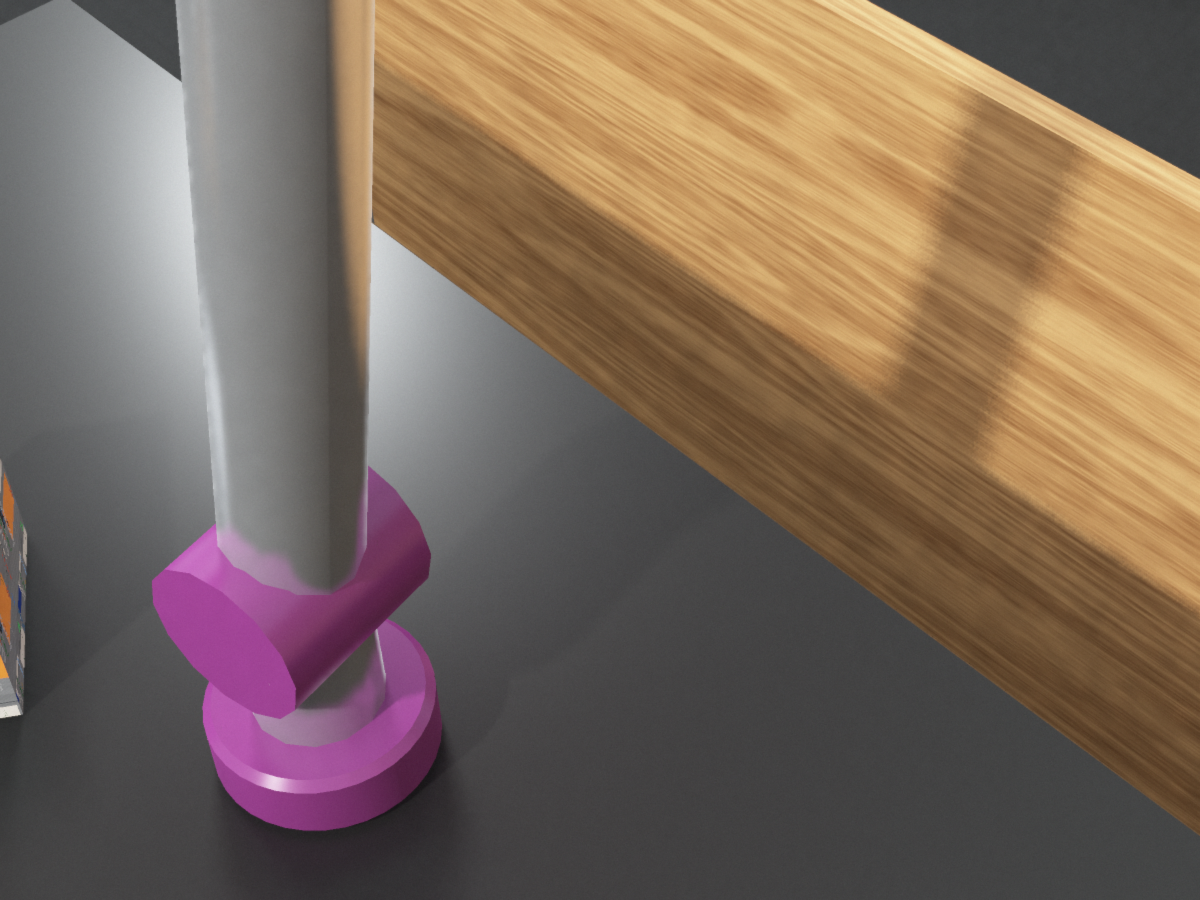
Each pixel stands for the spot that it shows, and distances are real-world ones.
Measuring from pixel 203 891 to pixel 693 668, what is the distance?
23.6 centimetres

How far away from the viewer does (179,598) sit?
0.842 meters

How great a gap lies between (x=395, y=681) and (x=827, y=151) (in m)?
0.445

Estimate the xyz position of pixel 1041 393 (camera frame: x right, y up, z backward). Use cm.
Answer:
(24.2, 3.1, -116.8)

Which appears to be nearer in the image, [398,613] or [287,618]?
[287,618]

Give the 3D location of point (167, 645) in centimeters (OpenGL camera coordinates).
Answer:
(-20.0, -9.0, -98.7)

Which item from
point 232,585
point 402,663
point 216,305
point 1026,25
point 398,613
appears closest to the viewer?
point 216,305

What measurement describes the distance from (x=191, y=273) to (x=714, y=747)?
428 mm

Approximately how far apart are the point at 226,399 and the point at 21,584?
0.308m

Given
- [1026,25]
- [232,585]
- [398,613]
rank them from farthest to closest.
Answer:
[1026,25] > [398,613] > [232,585]

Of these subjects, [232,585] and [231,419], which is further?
[232,585]

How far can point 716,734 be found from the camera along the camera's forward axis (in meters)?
0.938

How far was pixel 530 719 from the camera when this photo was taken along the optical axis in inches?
37.31

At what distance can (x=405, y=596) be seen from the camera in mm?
875

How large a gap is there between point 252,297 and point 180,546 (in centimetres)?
36.1

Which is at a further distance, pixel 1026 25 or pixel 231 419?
pixel 1026 25

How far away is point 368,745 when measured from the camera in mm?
898

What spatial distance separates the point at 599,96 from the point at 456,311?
0.891ft

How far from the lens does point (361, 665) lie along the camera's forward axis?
881 mm

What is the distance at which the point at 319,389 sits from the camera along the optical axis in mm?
734

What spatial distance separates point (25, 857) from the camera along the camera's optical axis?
908 millimetres

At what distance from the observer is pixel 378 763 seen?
2.930 feet

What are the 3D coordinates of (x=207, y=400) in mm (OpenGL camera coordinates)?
(-140, 18, -760)
